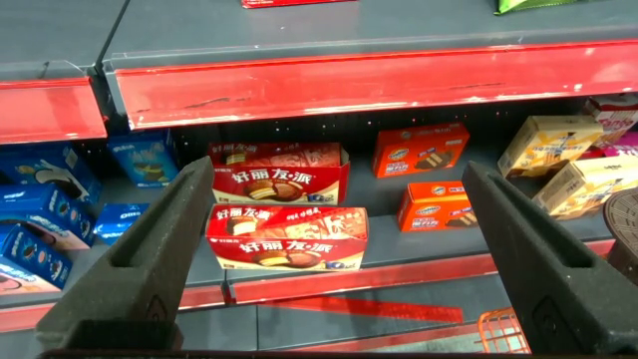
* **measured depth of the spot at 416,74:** 0.25 m
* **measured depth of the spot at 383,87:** 0.26 m
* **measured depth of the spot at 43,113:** 0.23 m
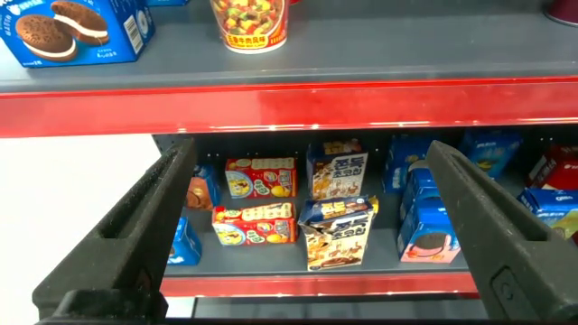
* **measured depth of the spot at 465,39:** 0.30 m
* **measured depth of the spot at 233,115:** 0.27 m
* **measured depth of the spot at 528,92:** 0.25 m
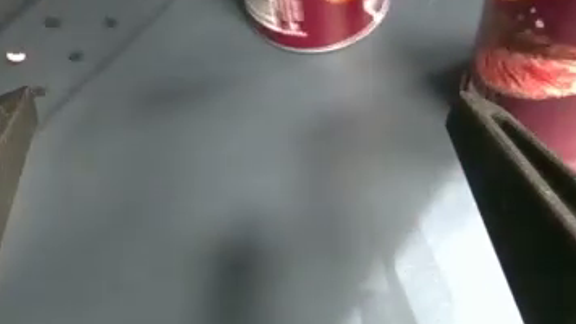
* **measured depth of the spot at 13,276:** 0.21 m
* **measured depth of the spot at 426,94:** 0.23 m
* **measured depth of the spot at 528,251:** 0.11 m
